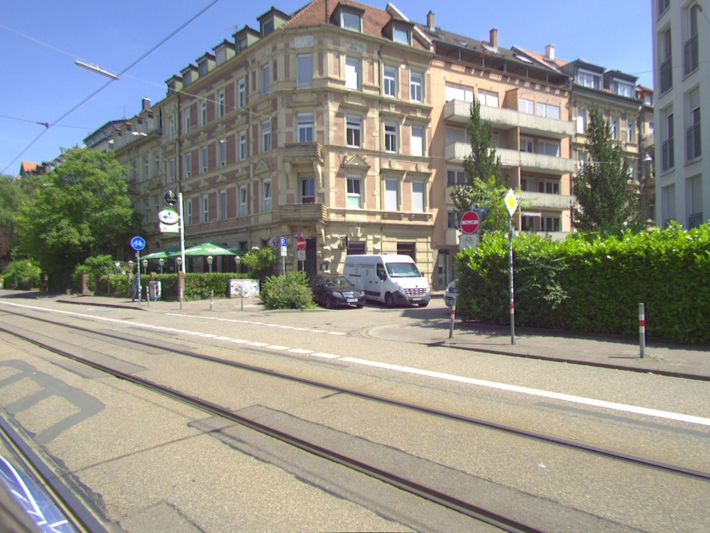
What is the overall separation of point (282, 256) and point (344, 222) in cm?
510

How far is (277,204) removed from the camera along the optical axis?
27.0 meters

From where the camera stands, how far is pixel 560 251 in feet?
32.0

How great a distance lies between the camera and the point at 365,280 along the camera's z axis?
2197 centimetres

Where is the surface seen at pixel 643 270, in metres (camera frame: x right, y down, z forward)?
(5.87, 0.08, 8.78)

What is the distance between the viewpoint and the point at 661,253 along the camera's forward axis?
8485 mm

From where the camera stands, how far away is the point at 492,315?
35.9ft

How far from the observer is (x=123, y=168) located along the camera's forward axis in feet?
147

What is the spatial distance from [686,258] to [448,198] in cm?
2173

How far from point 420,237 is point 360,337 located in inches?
744

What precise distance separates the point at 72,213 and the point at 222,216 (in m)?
13.9

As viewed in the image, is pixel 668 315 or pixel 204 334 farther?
pixel 204 334

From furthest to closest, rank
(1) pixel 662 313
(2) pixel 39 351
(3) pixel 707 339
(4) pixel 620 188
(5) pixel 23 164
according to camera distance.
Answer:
(5) pixel 23 164 > (4) pixel 620 188 > (2) pixel 39 351 > (1) pixel 662 313 > (3) pixel 707 339

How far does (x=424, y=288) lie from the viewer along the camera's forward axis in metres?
19.9

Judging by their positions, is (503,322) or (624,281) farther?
(503,322)

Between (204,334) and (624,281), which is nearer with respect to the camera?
(624,281)

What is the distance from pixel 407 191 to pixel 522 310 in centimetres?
1914

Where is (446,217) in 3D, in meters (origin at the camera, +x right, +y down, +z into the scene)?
(6.25, -3.23, 29.96)

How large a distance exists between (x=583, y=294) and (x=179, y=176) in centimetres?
3378

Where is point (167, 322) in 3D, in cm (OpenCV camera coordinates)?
(-619, 181, 1491)

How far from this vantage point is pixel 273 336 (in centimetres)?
1102

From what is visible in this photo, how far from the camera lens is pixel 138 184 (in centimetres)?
4215

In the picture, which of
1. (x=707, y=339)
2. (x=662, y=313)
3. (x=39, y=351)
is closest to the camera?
(x=707, y=339)
